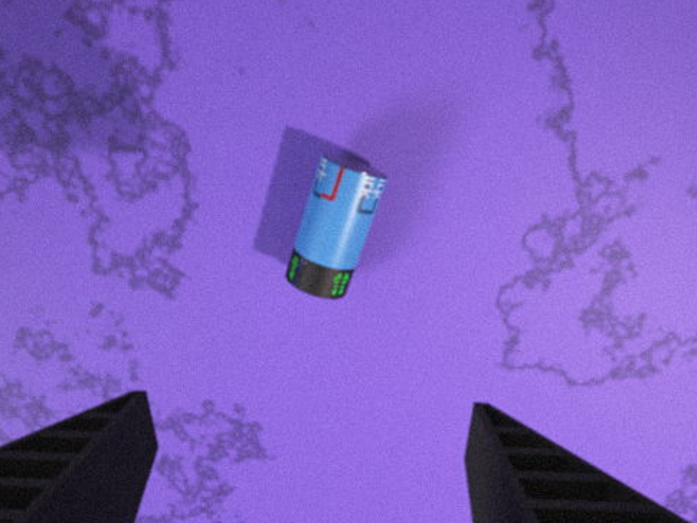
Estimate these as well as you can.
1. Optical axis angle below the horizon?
72°
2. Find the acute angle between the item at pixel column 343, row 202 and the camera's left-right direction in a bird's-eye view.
71°
